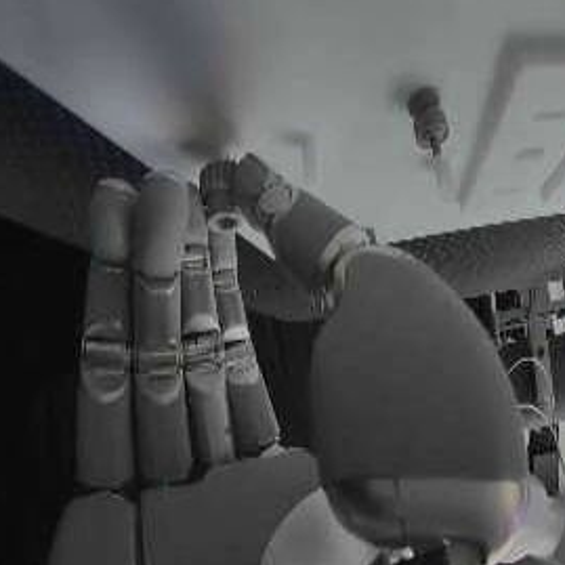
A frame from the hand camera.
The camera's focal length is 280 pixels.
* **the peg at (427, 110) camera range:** 3.7 in
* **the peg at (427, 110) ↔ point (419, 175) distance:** 2.4 in
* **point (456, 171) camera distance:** 5.6 in
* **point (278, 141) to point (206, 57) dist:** 1.9 in
